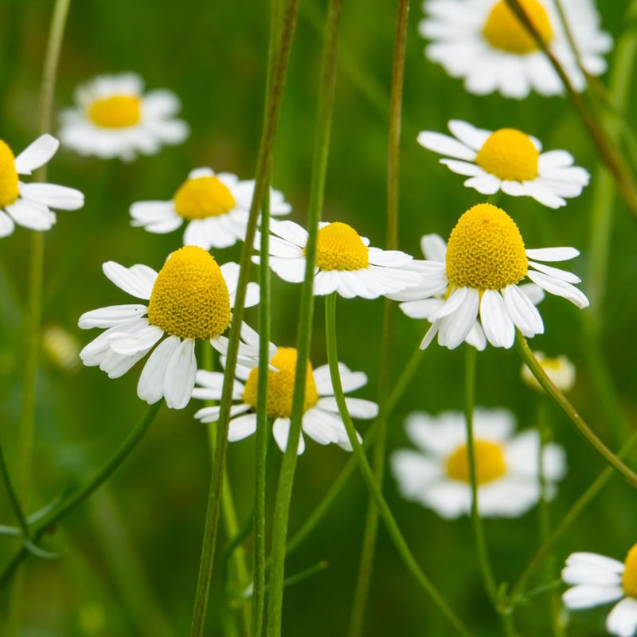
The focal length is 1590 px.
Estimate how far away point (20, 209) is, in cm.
18.9
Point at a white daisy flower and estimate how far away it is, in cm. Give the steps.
Position in the image: (170, 317)
Opposite edges: (89, 366), (256, 283)
Size in the image = sqrt((256 - 89)^2 + (366 - 283)^2) = 186 px
Physical size: about 2.0 cm
Distance from the camera = focal length * physical size / size in the image = 1590 * 2.0 / 186 = 17.1 cm
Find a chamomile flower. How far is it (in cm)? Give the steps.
Position in the image: (282, 401)
Opposite edges: (193, 395), (377, 408)
Size in the image = sqrt((377 - 193)^2 + (408 - 395)^2) = 184 px
Physical size: about 2.1 cm
Distance from the camera = focal length * physical size / size in the image = 1590 * 2.1 / 184 = 18.1 cm
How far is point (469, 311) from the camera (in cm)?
17.0
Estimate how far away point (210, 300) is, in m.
0.168
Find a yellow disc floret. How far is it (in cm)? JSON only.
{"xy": [190, 295], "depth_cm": 16.8}
